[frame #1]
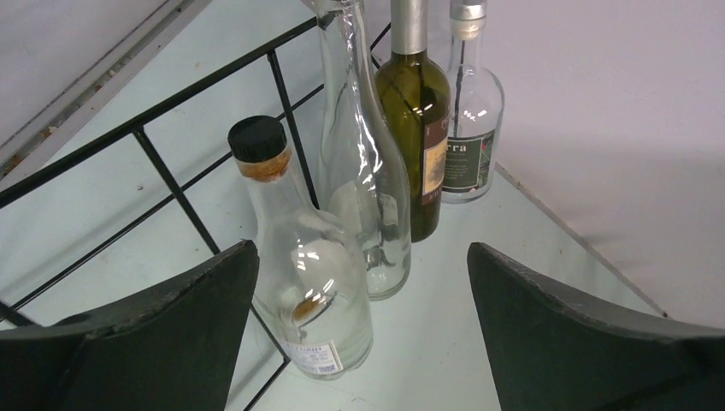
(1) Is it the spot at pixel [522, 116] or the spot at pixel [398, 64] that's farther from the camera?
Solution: The spot at pixel [522, 116].
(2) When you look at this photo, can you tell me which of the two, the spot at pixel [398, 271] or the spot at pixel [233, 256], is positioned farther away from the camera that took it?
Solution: The spot at pixel [398, 271].
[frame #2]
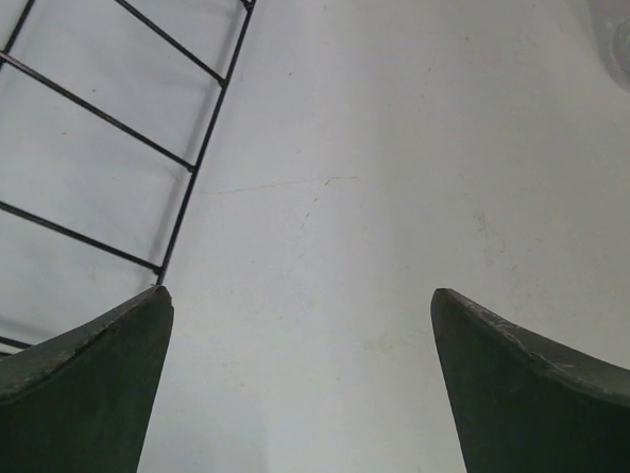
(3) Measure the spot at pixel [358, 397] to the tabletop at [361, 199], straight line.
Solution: 16.3 centimetres.
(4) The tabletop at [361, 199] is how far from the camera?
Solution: 39.7 centimetres.
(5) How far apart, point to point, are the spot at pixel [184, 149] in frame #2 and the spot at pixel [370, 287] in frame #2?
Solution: 19.8 centimetres.
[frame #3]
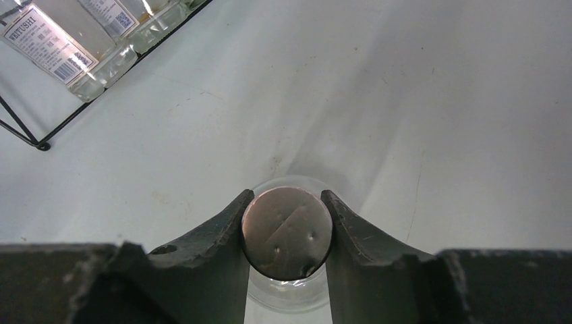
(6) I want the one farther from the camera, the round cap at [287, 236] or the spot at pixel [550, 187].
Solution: The spot at pixel [550, 187].
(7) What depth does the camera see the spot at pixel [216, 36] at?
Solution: 40.7 centimetres.
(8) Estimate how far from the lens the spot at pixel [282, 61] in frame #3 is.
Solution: 39.1 centimetres.
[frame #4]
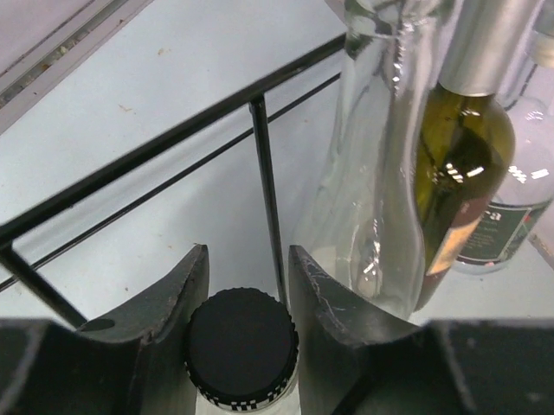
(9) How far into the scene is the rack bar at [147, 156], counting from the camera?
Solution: 10.4 centimetres.
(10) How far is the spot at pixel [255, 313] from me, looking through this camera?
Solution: 9.4 centimetres.
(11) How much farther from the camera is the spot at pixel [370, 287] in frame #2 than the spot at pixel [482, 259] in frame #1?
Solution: 24.4 centimetres.
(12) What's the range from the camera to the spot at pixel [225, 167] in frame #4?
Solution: 32.6 centimetres.
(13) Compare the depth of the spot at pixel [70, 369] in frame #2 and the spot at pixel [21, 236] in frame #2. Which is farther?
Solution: The spot at pixel [21, 236] in frame #2.
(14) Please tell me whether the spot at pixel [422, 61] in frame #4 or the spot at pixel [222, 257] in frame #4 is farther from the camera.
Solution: The spot at pixel [222, 257] in frame #4.
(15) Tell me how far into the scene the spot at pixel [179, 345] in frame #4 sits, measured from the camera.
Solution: 8.3 centimetres.
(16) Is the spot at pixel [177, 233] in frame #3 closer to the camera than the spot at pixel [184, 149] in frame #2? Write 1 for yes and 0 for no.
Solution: 1
